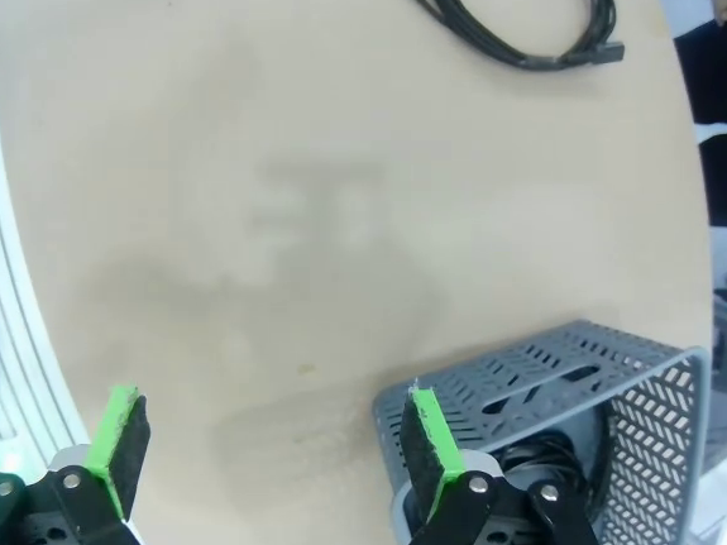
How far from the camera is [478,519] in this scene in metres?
0.080

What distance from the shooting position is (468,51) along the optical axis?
0.311 m

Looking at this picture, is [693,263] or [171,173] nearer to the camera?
[171,173]

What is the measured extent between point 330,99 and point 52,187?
21.2 cm

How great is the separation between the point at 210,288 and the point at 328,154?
0.402ft

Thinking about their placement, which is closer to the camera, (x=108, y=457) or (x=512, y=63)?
(x=108, y=457)

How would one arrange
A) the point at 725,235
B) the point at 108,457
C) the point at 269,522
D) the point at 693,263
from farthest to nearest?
1. the point at 725,235
2. the point at 693,263
3. the point at 269,522
4. the point at 108,457

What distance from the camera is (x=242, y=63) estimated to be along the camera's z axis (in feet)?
0.945

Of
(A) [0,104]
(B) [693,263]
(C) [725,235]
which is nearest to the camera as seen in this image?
(A) [0,104]

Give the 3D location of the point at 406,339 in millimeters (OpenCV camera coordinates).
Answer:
(32, 49, 335)

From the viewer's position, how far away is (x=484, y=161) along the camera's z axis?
0.326m

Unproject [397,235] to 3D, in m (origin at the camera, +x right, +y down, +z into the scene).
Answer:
(0.024, -0.026, 0.323)

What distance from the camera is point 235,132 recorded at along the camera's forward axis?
0.966 feet

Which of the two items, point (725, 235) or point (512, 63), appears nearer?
point (512, 63)

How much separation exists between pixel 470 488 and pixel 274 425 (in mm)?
264

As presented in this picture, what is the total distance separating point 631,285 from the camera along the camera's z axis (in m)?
0.363

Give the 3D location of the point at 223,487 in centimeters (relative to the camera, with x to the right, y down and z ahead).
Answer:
(-11.1, 17.1, 32.8)

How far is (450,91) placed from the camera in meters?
0.314

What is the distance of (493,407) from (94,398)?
0.947 ft

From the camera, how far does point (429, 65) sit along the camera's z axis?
12.16 inches

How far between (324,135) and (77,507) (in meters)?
0.275

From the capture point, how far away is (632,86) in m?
0.338

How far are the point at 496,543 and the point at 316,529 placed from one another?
12.28 inches
